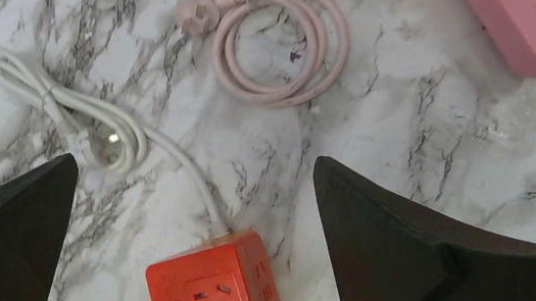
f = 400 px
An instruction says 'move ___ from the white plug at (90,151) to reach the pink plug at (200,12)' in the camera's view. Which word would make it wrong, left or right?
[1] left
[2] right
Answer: 1
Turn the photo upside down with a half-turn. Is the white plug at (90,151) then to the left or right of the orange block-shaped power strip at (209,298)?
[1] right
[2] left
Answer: 1
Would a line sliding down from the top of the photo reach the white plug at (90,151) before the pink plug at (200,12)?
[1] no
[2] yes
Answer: 1
